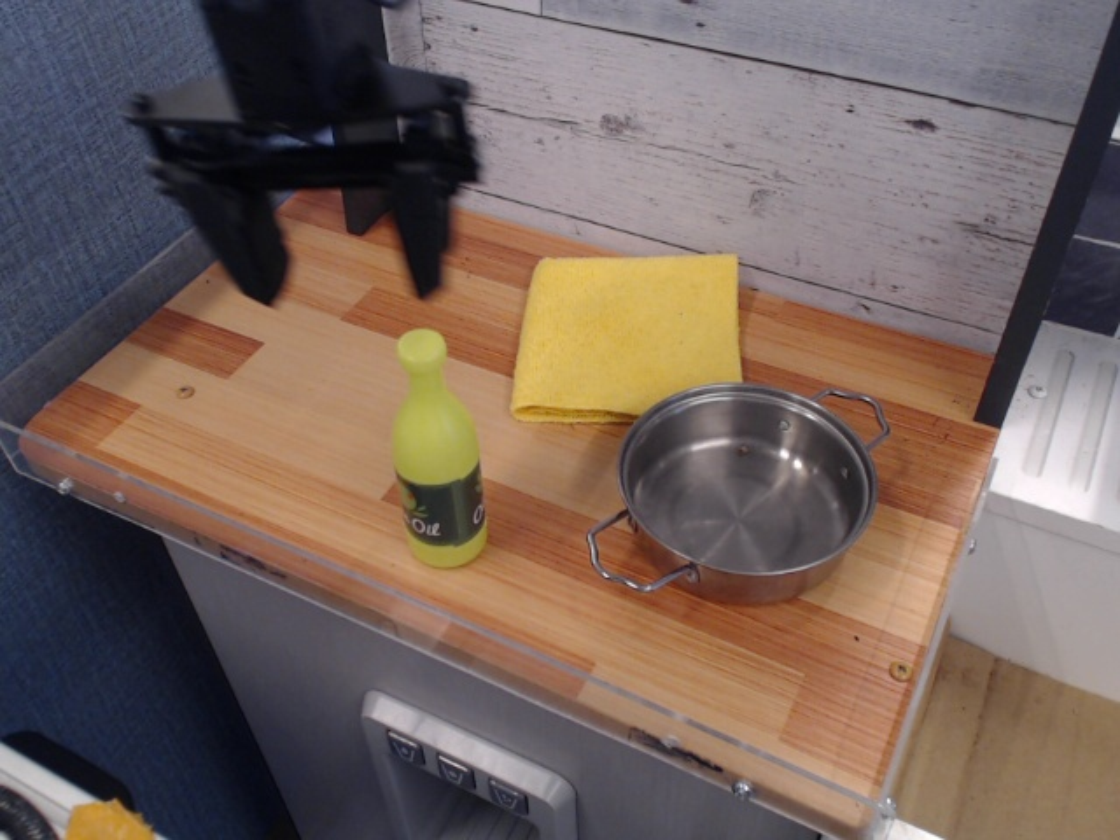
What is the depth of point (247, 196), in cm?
33.4
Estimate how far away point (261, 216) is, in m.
0.345
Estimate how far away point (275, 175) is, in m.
0.321
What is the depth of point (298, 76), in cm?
28.8
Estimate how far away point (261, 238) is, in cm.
34.5
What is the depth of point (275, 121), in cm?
29.9
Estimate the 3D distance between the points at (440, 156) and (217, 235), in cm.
7.5
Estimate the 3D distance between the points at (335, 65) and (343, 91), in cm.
0.9
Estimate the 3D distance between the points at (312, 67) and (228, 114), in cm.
3.5
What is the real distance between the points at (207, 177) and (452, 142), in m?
0.074
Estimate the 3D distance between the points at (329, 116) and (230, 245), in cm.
5.9
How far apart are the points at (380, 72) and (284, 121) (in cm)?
3.3
